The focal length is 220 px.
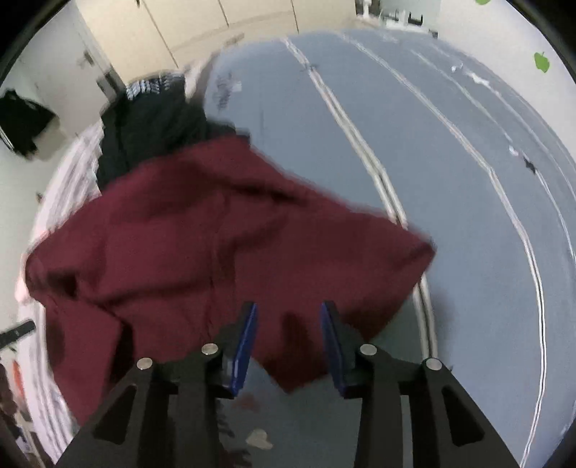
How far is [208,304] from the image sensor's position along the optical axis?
17.1cm

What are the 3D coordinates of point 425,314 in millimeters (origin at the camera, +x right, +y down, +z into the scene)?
(114, 57, 158)

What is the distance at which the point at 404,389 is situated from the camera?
0.063m

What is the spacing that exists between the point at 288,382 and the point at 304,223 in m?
0.130

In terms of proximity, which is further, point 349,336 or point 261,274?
point 261,274

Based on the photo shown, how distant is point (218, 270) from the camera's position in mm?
179

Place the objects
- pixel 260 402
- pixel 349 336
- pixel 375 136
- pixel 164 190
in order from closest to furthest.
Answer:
pixel 349 336 → pixel 260 402 → pixel 164 190 → pixel 375 136

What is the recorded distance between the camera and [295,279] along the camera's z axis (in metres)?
0.170

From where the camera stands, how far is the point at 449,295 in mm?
160

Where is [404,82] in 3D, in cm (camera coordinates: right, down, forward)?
(21.8, -31.8, 29.8)

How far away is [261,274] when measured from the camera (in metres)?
0.176

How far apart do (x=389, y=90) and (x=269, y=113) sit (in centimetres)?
21.6

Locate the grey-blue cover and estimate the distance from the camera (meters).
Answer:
[449,161], 0.213 meters

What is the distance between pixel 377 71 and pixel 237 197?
1.317 ft

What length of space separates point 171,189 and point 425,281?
0.256 meters

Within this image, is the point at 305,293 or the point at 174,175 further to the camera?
the point at 174,175

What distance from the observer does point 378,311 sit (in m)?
0.153

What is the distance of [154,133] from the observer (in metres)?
0.257
